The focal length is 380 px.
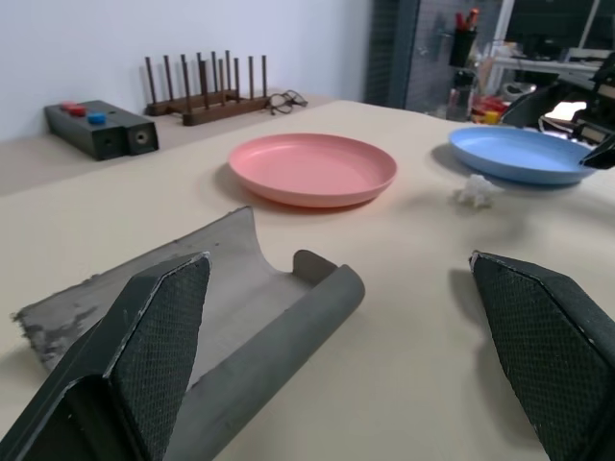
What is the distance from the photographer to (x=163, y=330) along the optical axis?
0.073 m

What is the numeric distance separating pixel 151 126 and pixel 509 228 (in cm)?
44.4

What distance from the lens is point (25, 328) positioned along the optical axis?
0.174m

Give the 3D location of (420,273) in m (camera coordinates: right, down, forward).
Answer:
(0.085, 0.030, 0.286)

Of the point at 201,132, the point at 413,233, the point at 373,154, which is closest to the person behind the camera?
the point at 413,233

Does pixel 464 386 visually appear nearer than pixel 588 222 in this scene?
Yes

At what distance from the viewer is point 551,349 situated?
70 mm

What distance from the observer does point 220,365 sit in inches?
6.55

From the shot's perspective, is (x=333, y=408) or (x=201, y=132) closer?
(x=333, y=408)

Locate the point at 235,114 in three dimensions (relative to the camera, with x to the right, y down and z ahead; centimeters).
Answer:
(-13.2, -21.8, 69.4)

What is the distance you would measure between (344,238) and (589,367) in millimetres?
268

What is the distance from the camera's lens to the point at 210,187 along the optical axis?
41.1 centimetres

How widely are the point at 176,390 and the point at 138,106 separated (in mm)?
691

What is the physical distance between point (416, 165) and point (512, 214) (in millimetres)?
151

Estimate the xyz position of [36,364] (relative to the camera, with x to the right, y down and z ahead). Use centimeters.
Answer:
(-14.0, 6.8, 19.4)

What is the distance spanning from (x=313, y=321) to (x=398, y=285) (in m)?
0.092

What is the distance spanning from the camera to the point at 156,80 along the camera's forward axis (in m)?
0.669

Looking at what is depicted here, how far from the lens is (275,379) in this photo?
0.179 metres

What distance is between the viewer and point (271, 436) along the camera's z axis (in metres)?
0.169

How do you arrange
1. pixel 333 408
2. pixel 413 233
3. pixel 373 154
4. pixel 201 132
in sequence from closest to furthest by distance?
pixel 333 408 → pixel 413 233 → pixel 373 154 → pixel 201 132

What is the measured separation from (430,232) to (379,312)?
0.130 m

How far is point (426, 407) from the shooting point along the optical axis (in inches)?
7.27

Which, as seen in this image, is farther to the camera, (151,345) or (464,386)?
(464,386)
